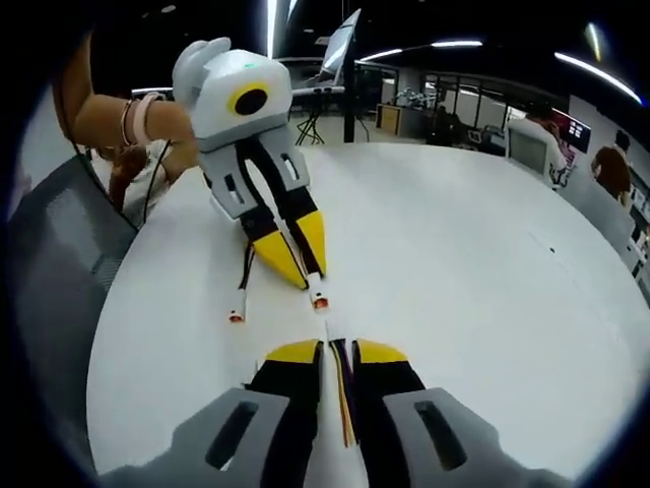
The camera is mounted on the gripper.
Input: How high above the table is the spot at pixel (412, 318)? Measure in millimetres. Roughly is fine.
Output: 0 mm
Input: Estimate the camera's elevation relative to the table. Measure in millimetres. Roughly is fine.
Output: 133 mm
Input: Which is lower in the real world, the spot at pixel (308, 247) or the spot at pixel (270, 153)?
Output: the spot at pixel (308, 247)
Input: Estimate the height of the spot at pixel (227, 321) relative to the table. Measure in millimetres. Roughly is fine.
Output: 0 mm
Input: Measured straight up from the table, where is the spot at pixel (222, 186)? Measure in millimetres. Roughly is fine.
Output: 74 mm
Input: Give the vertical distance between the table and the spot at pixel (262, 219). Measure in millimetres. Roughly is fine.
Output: 51 mm
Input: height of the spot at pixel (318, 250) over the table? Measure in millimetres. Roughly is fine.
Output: 24 mm
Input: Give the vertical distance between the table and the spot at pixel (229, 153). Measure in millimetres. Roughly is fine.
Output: 94 mm
